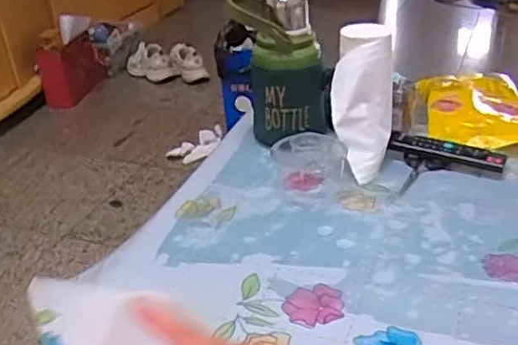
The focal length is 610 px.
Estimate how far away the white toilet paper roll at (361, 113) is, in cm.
81.8
